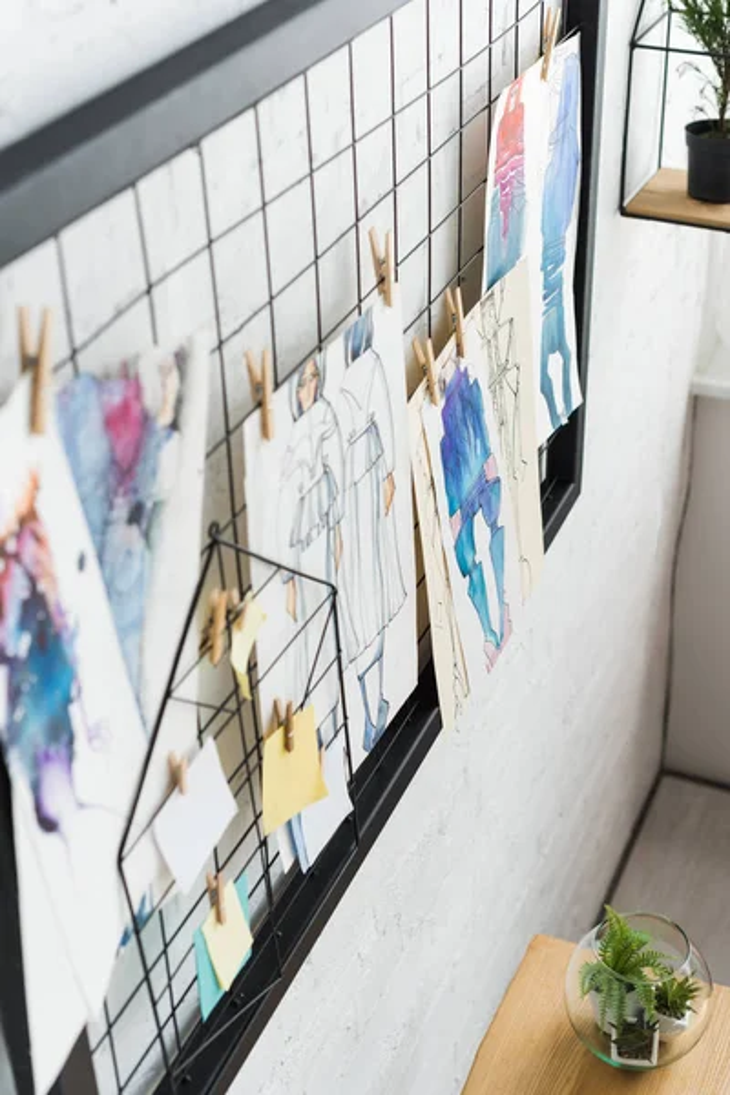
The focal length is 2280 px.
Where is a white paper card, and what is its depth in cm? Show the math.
Location: (196, 818)
Edge pixels: (177, 884), (214, 741)
Span in the image = √((214 - 177)² + (884 - 741)²) = 148 px
True span ≈ 8.7 cm
Depth = focal length · true span / span in the image = 2280 · 8.7 / 148 = 134.0 cm
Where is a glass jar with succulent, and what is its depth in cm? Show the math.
Location: (639, 993)
Edge pixels: (617, 913), (654, 1066)
Span in the image = √((654 - 617)² + (1066 - 913)²) = 157 px
True span ≈ 12.4 cm
Depth = focal length · true span / span in the image = 2280 · 12.4 / 157 = 180.1 cm
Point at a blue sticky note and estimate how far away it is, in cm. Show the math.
Location: (205, 962)
Edge pixels: (203, 1021), (243, 875)
Span in the image = √((243 - 203)² + (1021 - 875)²) = 151 px
True span ≈ 9.5 cm
Depth = focal length · true span / span in the image = 2280 · 9.5 / 151 = 143.4 cm
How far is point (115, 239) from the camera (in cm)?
121.3
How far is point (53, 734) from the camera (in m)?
1.182
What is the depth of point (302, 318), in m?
1.421
